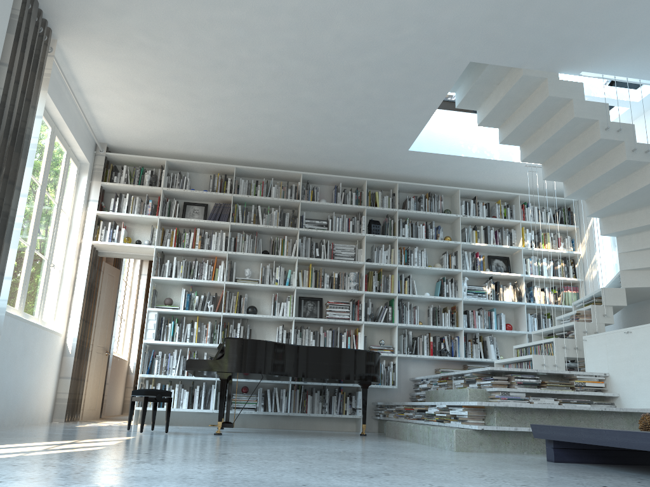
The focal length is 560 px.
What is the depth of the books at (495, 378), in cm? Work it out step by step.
Edges: (482, 378), (508, 379)
Actual span ≈ 22.6 cm
Apparent span = √((508 − 482)² + (379 − 378)²) = 26 px
Depth = focal length × actual span ÷ apparent span = 560 × 22.6 ÷ 26 = 486.8 cm
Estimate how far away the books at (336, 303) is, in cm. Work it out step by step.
Edges: (326, 303), (350, 303)
Actual span ≈ 29.7 cm
Apparent span = 350 − 326 = 24 px
Depth = focal length × actual span ÷ apparent span = 560 × 29.7 ÷ 24 = 693.0 cm
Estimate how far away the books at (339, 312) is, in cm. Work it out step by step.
Edges: (325, 312), (349, 312)
Actual span ≈ 29.4 cm
Apparent span = 349 − 325 = 24 px
Depth = focal length × actual span ÷ apparent span = 560 × 29.4 ÷ 24 = 686.0 cm
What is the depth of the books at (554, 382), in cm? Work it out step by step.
Edges: (541, 382), (570, 382)
Actual span ≈ 26.1 cm
Apparent span = 570 − 541 = 29 px
Depth = focal length × actual span ÷ apparent span = 560 × 26.1 ÷ 29 = 504.0 cm
